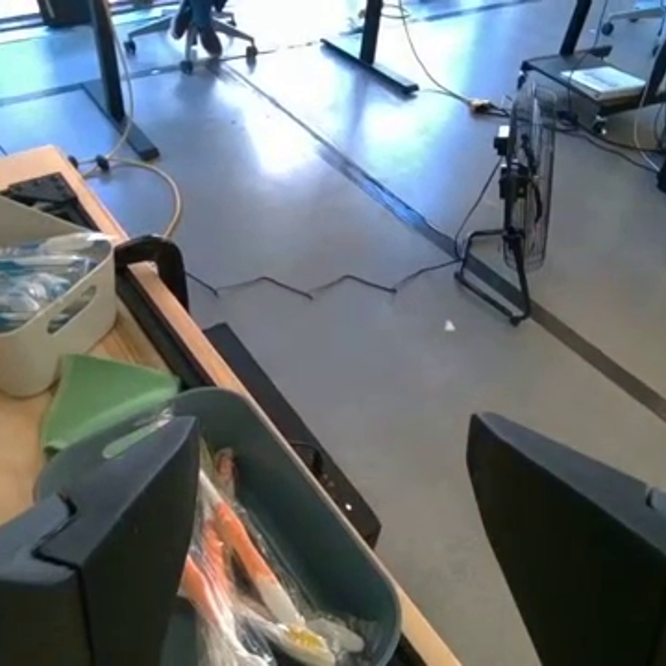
Which way is the green cloth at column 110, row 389, left or right of the gripper jaws?
A) right
B) left
Answer: B
my fingertips and the teal bin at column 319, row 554: how far apart?
A) 152 mm
B) 938 mm
C) 279 mm
D) 512 mm
Answer: C
Along the approach direction, how far must the gripper still advance to reach the green cloth?
A) 116 mm
B) 68 mm
C) 200 mm
D) 344 mm
Answer: D
